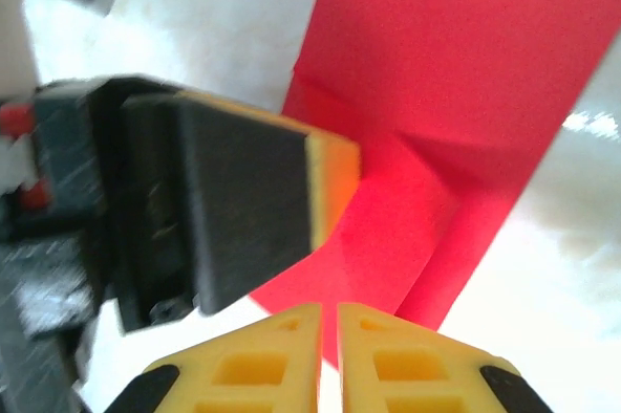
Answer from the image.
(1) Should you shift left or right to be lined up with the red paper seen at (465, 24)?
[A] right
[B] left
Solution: [A] right
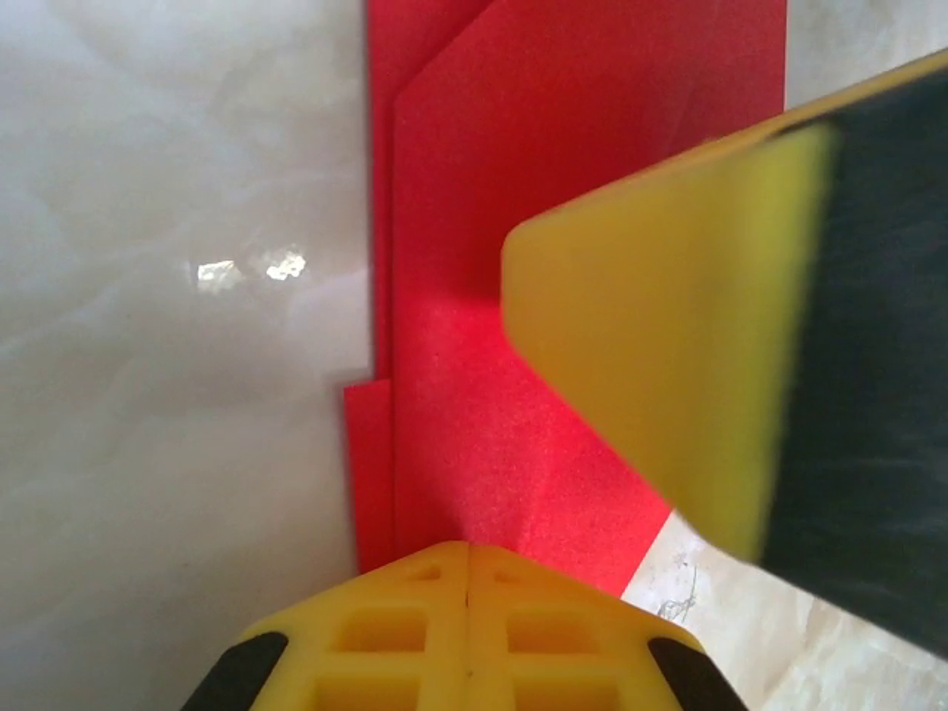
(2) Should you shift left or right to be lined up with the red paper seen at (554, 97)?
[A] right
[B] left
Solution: [A] right
